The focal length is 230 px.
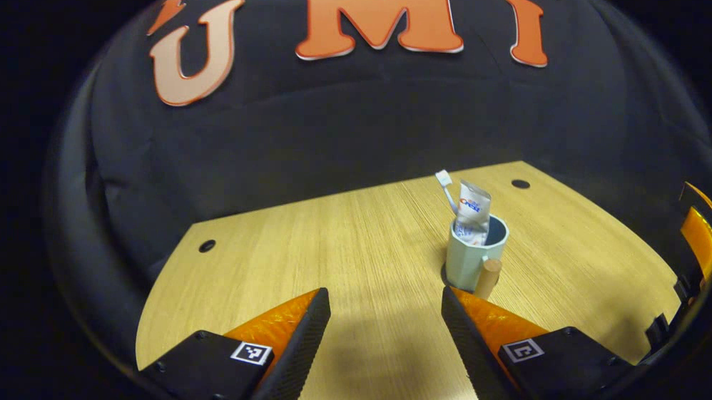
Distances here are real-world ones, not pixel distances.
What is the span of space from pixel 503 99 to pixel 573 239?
0.427 meters

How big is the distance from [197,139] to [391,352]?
62.3 centimetres

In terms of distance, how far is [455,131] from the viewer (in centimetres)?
50.6

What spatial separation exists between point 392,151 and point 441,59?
0.285 m

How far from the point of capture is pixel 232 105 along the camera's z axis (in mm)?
422

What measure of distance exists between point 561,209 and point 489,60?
0.443m

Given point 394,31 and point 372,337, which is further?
point 394,31

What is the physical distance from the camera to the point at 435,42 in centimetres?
36.2

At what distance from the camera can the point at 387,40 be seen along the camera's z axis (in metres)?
0.369

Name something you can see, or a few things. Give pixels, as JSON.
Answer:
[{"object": "toothpaste", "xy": [473, 219]}, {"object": "cup", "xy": [473, 257]}, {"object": "dark coaster", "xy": [446, 276]}]

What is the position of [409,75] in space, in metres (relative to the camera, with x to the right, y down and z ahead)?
(0.106, -0.309, 0.417)

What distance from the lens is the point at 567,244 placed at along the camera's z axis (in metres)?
0.273

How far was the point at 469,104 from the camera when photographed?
46.3 centimetres

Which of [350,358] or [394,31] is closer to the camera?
[350,358]

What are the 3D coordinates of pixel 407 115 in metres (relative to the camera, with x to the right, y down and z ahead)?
(0.113, -0.220, 0.476)

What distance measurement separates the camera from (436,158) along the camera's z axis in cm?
55.1

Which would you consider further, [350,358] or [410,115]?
[410,115]

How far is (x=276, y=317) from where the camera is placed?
0.339 feet
